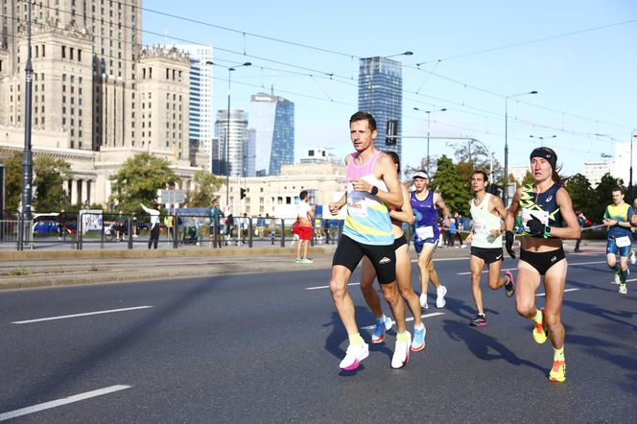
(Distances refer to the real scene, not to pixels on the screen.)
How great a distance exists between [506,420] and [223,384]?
6.83 feet

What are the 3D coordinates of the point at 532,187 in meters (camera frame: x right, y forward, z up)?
(1.85, 6.71, 0.21)

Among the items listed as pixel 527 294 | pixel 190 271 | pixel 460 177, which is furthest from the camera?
pixel 460 177

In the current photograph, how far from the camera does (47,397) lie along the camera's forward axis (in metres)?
5.26

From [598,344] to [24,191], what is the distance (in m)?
21.7

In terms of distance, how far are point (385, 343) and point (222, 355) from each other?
1740 mm

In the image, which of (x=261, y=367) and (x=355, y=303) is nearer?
(x=261, y=367)

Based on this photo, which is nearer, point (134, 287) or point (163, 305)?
point (163, 305)

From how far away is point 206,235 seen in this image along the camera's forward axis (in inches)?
1064

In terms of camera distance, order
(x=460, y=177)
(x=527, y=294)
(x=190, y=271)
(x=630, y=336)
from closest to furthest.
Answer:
(x=527, y=294)
(x=630, y=336)
(x=190, y=271)
(x=460, y=177)

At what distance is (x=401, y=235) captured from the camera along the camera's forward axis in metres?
7.43

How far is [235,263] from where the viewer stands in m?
20.4

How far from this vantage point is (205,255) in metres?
25.1

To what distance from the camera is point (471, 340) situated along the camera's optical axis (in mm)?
8211

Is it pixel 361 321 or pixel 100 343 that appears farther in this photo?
pixel 361 321

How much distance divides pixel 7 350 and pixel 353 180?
3.55 m

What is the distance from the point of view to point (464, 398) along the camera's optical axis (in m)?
5.48

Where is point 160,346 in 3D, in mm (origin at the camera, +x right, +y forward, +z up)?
(-1496, 7363, -1278)

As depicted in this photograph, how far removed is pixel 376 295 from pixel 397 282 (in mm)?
257

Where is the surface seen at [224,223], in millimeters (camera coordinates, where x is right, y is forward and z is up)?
(-3389, 27859, -396)

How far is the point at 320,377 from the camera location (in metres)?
6.07

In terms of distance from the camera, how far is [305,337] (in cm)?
809

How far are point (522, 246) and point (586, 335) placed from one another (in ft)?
8.75
